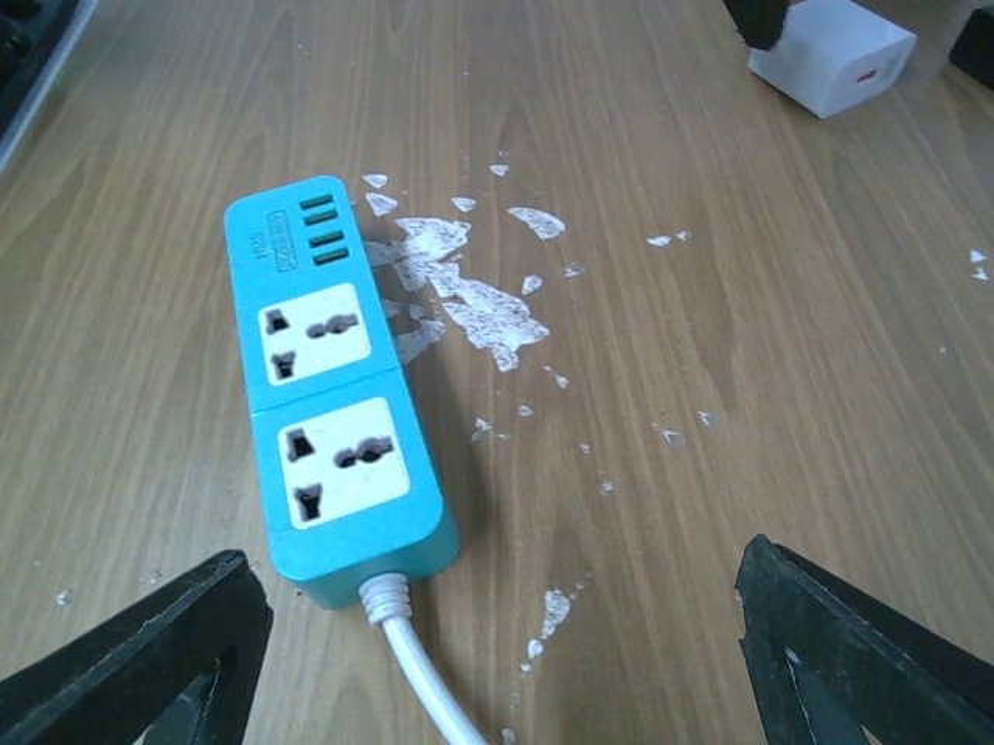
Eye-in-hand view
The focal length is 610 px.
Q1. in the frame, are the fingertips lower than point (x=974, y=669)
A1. No.

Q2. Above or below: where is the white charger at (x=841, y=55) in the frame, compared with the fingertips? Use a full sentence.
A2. The white charger at (x=841, y=55) appears above the fingertips in the frame.

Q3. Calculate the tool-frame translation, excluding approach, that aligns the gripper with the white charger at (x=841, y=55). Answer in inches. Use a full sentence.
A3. In the gripper's own frame, pointing the fingers straight at the white charger at (x=841, y=55) calls for a shift of 6.0 inches right and 3.2 inches up.

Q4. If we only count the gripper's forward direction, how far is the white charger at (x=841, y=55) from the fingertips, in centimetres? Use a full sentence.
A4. In the pointing direction, the distance still to close between the jaws and the white charger at (x=841, y=55) is 23.4 centimetres.

